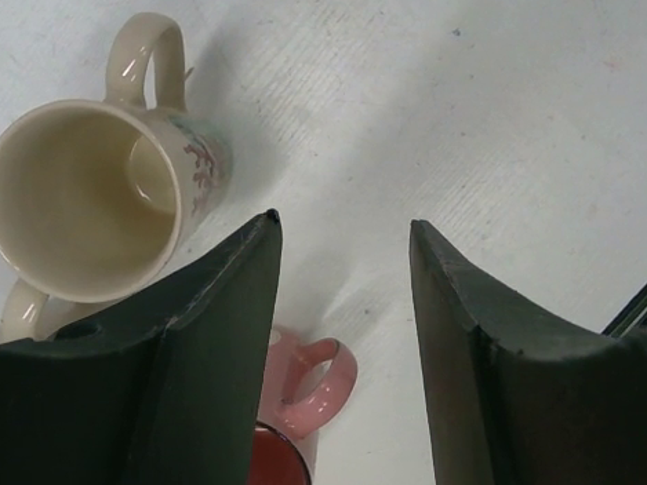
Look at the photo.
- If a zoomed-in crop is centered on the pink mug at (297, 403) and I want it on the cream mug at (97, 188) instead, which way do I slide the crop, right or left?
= left
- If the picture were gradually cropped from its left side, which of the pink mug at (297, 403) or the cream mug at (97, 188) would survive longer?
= the pink mug
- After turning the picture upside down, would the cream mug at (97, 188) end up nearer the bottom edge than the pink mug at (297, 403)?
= yes
